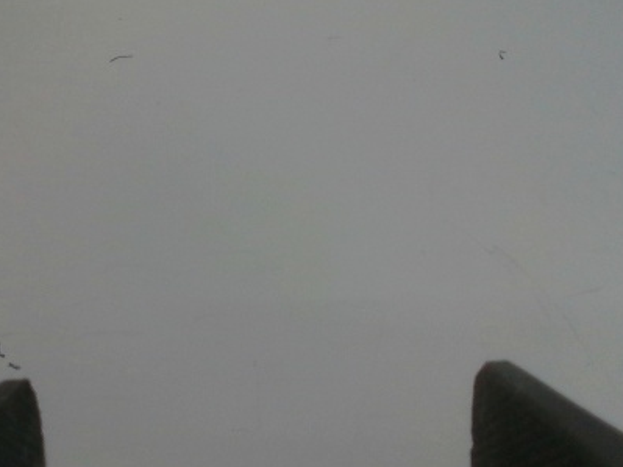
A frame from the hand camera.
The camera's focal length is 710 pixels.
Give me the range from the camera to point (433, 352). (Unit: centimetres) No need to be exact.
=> approx. 28 centimetres
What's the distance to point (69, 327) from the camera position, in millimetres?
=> approx. 278 millimetres
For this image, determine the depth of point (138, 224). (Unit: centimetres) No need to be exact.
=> approx. 33 centimetres
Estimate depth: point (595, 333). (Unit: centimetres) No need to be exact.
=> approx. 30 centimetres
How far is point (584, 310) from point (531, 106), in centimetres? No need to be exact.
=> approx. 17 centimetres
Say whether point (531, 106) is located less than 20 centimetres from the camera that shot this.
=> no
